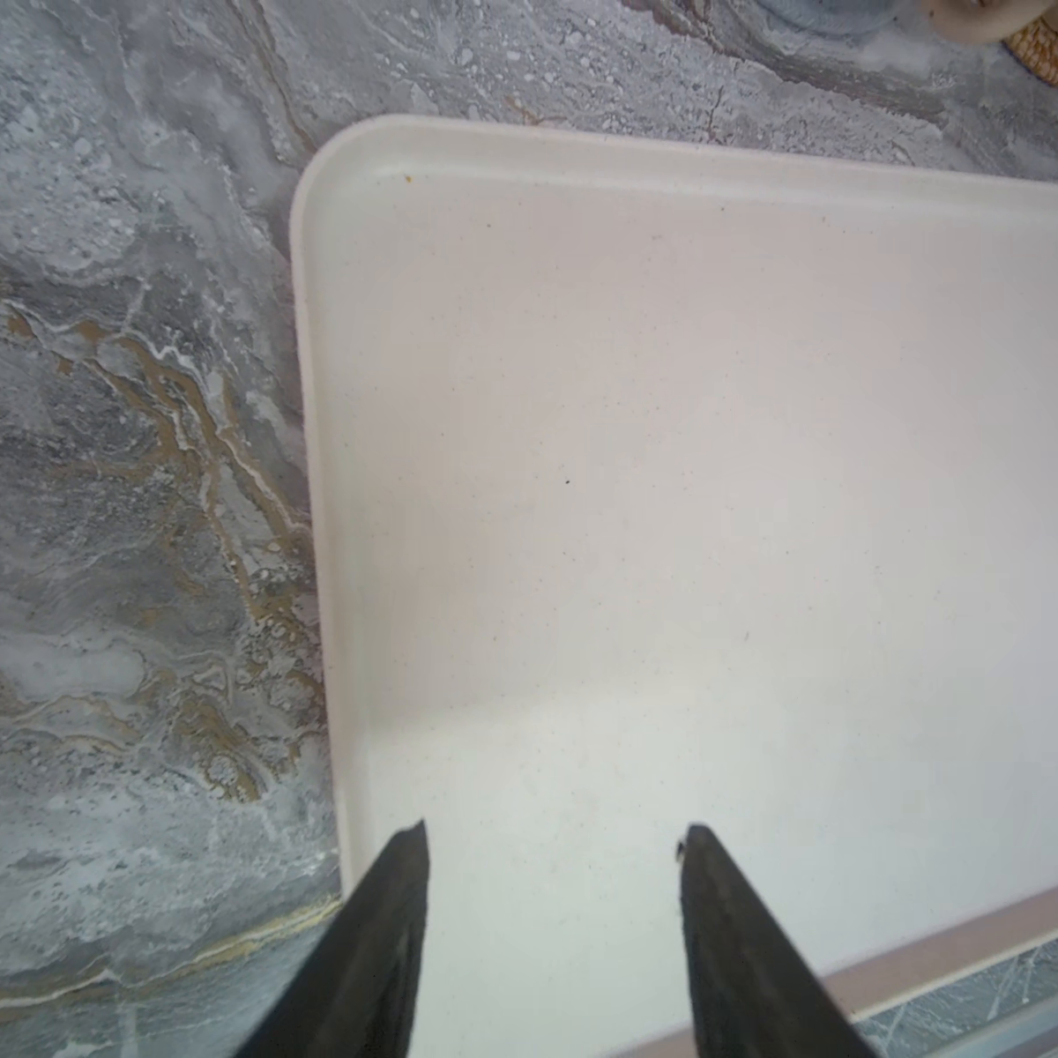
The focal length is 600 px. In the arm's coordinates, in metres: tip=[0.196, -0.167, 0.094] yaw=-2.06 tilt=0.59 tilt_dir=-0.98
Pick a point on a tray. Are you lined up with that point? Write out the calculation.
Tray: pixel (770, 443)
Where the gripper would land: (463, 720)
Error right in the image ≈ 0.107 m
Error up in the image ≈ 0.081 m
Image right, in the arm's axes = (cos(yaw), sin(yaw)) = (cos(-2.06), sin(-2.06)) = (-0.470, -0.883)
Image up, in the arm's axes = (-sin(yaw), cos(yaw)) = (0.883, -0.470)
Move = error right · image right + error up · image up = 0.107 · (-0.470, -0.883) + 0.081 · (0.883, -0.470) = (0.021, -0.133) m
Target = tip + move = (0.196, -0.167) + (0.021, -0.133) = (0.217, -0.300) m
Length of the move = √(0.021² + (-0.133)²) = 0.135 m
Lined up (within 0.02 m)? 0.135 ≥ 0.02, so no
